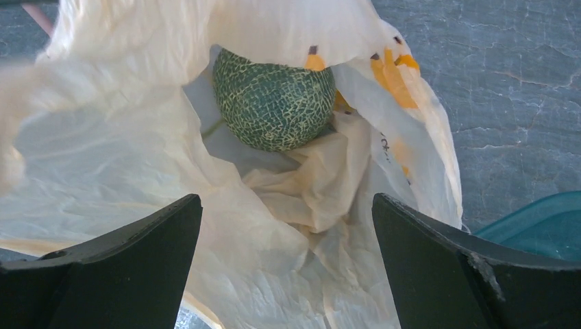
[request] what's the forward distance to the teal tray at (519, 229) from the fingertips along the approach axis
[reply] Approx. 19mm
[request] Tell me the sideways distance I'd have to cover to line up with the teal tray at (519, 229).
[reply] Right 170mm
